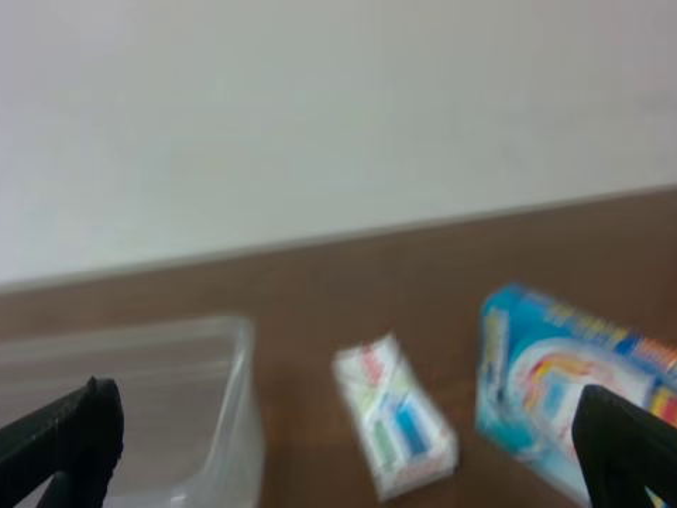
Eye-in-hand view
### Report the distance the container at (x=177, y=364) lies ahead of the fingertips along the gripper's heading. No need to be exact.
0.26 metres

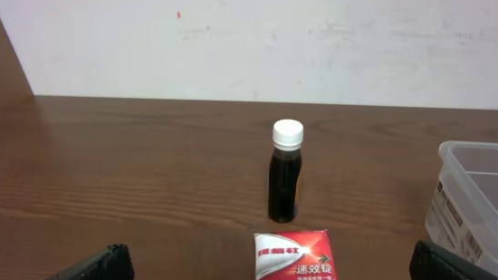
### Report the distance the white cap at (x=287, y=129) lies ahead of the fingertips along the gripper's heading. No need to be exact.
0.19 metres

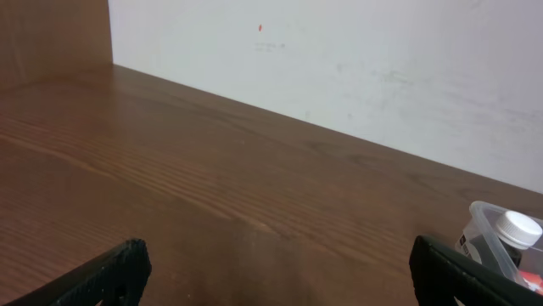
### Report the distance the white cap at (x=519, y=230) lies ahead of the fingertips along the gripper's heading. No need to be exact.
0.12 metres

